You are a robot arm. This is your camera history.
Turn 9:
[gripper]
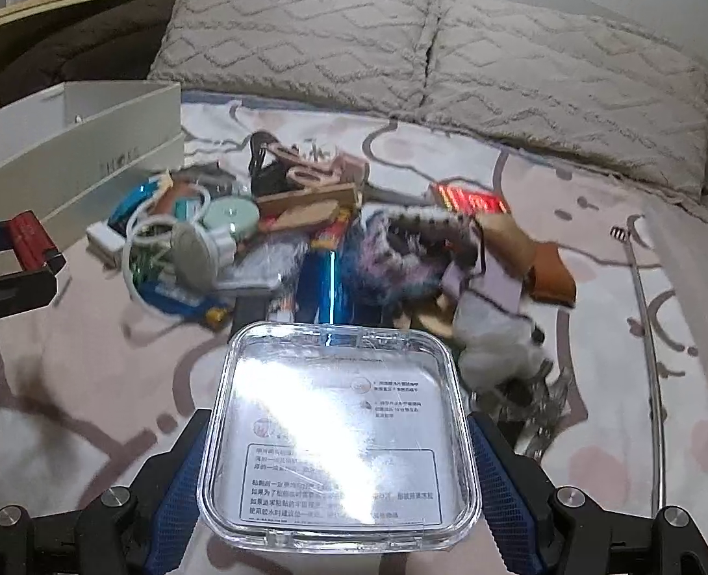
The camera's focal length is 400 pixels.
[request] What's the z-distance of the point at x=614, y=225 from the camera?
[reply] Around 43.7 cm.
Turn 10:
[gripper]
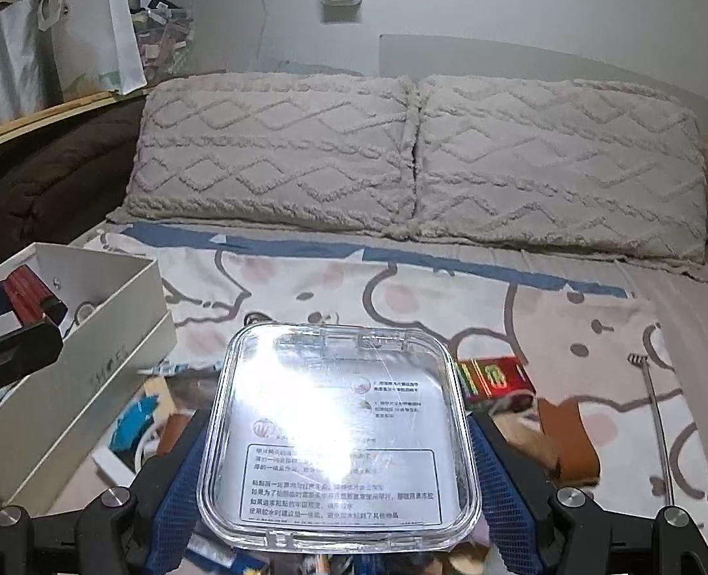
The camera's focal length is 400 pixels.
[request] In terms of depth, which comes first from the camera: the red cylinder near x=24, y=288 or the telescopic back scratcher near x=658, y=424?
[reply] The red cylinder, I think.
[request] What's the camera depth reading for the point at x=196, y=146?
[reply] Its depth is about 78.3 cm.
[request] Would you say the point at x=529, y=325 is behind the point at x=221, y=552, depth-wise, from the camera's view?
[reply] Yes
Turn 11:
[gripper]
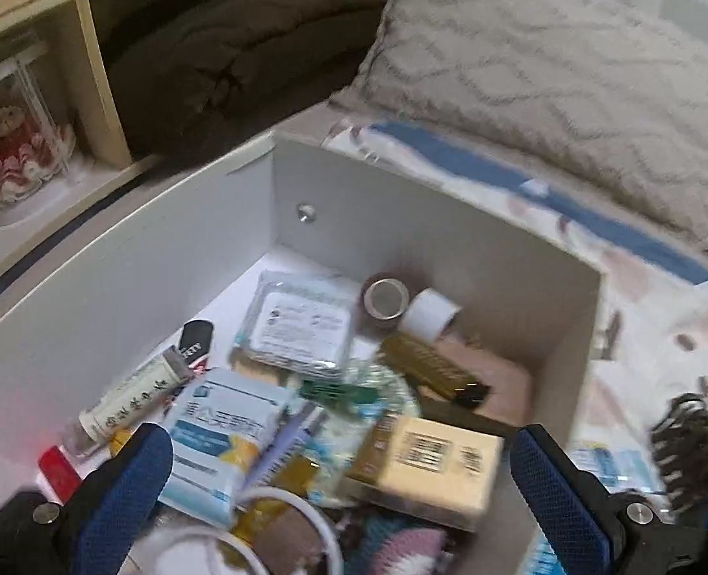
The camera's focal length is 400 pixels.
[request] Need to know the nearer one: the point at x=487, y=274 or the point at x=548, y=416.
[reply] Looks like the point at x=548, y=416.
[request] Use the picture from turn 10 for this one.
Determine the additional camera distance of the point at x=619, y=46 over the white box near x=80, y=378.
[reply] I'd say 53.9 cm.
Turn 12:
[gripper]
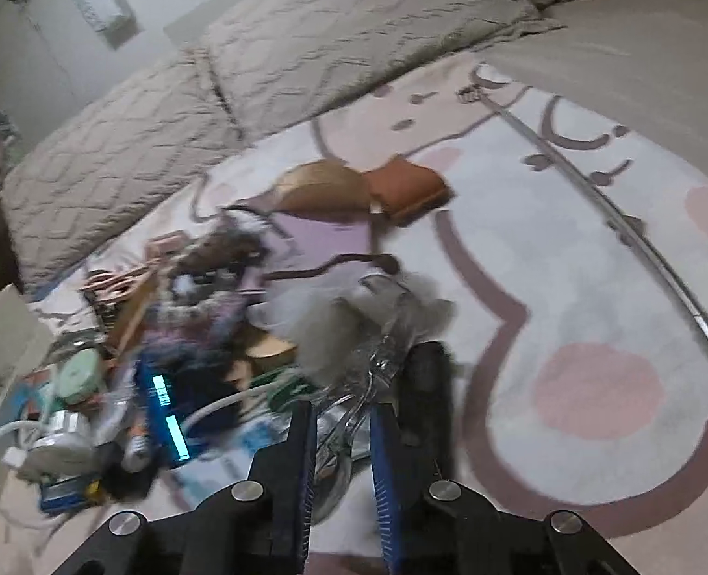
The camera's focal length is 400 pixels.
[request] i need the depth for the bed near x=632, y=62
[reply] I'd estimate 31.4 cm.
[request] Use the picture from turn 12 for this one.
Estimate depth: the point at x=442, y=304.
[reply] It's roughly 18.4 cm from the lens.
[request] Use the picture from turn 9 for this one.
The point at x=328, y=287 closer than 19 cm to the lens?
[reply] No
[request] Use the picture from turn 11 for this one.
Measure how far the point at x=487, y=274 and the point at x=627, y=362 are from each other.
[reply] Looks like 16.6 cm.
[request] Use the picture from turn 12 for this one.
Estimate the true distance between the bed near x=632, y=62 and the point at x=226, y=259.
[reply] I'd say 46.3 cm.
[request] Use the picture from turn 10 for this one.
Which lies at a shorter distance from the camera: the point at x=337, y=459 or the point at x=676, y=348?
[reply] The closer one is the point at x=337, y=459.
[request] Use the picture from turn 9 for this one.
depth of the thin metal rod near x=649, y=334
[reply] The thin metal rod near x=649, y=334 sits about 28.4 cm away.
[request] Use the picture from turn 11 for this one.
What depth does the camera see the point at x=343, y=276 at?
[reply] Approximately 33.7 cm.
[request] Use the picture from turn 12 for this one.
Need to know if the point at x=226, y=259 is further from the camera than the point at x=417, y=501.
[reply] Yes
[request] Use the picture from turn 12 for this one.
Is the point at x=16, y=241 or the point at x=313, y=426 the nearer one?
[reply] Pretty sure it's the point at x=313, y=426.
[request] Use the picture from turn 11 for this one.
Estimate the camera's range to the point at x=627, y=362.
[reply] Roughly 28.4 cm.
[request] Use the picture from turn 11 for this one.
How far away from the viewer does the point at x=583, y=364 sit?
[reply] Somewhere near 16.8 cm.
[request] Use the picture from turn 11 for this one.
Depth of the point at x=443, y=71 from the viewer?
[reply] It's about 53.8 cm away.
